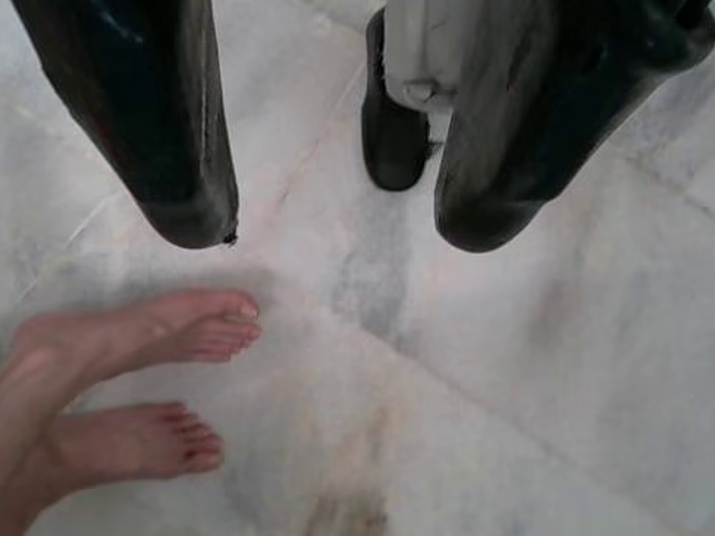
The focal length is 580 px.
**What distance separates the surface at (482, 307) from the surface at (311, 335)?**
Approx. 7.7 inches.

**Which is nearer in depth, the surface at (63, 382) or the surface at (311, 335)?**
The surface at (63, 382).

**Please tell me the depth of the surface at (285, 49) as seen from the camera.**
Approx. 24.9 inches.

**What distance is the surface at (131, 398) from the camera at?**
Approx. 26.3 inches.

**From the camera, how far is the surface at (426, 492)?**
Approx. 26.8 inches.

